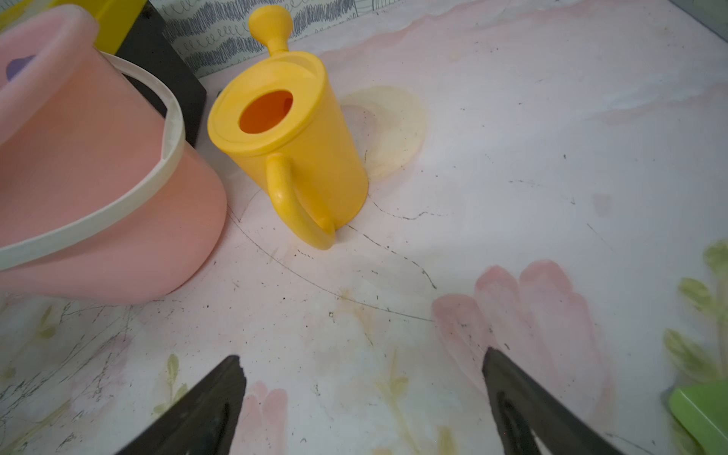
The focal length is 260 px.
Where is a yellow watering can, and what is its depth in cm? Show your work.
Position in the image: (289, 95)
Opposite edges: (239, 165), (336, 99)
Span in the image = √((336 − 239)² + (165 − 99)²) = 117 px
Physical span ≈ 8.0 cm
Distance = focal length × physical span ÷ span in the image = 260 × 8.0 ÷ 117 = 17.8 cm
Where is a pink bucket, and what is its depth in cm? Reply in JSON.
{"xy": [112, 215], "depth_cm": 17.0}
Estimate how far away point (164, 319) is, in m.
0.267
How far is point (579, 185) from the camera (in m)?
0.213
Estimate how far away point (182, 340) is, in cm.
24.9
